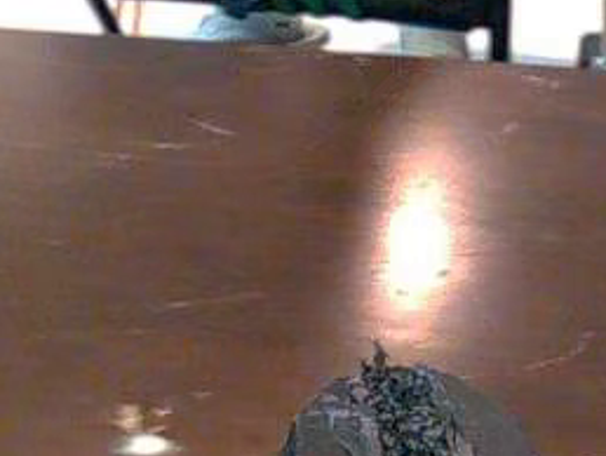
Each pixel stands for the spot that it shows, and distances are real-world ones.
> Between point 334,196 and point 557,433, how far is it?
13.7 centimeters
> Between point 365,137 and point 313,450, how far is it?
30.9 centimeters
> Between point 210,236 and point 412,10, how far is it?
50.7 centimeters
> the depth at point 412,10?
79.0 centimeters
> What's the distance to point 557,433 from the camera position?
24.4 centimeters
